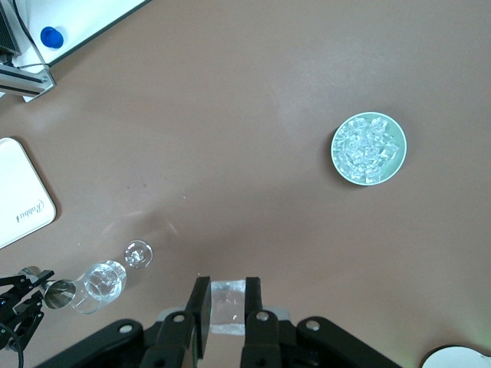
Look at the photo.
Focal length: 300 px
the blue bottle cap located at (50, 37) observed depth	62.3 cm
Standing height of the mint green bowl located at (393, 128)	5.2 cm
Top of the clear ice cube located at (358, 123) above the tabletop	3.0 cm
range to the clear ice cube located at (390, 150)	55.5 cm
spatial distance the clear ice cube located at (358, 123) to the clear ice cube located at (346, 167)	8.7 cm
